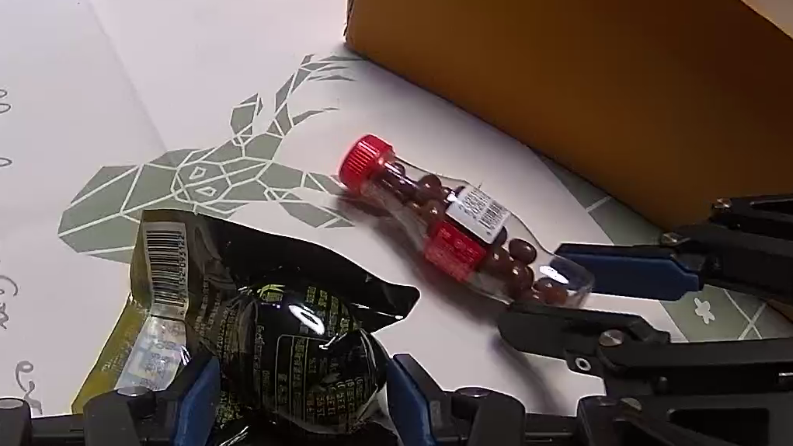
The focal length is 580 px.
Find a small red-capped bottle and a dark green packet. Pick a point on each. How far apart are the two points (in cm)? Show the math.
Small red-capped bottle: pixel (477, 240), depth ~ 18.2 cm
Dark green packet: pixel (287, 314), depth ~ 13.3 cm
Gap in the image plane ~ 6.1 cm
Depth gap = 18.2 - 13.3 = 4.9 cm
Total distance = sqrt(gap in the image plane**2 + depth gap**2) = sqrt(6.1**2 + 4.9**2) = 7.8 cm
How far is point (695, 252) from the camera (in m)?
0.161
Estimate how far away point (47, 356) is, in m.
0.164
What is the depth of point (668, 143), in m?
0.212
